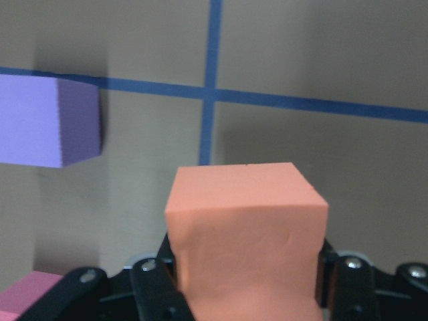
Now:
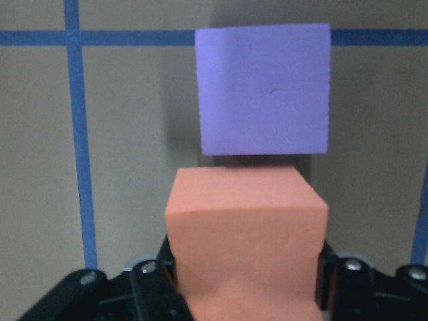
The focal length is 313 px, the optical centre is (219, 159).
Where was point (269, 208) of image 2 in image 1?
moved
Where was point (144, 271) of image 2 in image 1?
on the gripper
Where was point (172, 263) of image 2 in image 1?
on the gripper
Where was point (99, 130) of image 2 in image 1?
out of view
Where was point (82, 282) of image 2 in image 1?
on the gripper
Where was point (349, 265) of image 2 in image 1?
on the gripper
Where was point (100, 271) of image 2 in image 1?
on the gripper
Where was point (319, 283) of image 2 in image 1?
on the gripper
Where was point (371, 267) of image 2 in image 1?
on the gripper
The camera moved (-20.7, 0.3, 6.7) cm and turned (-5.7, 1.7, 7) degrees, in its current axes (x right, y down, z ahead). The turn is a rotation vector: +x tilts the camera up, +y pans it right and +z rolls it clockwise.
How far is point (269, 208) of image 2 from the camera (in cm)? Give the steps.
In image 1: it moved, so can't triangulate
Depth: about 11.5 cm
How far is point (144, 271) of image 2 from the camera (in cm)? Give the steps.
In image 1: it moves with the camera, so can't triangulate
Depth: about 10.7 cm
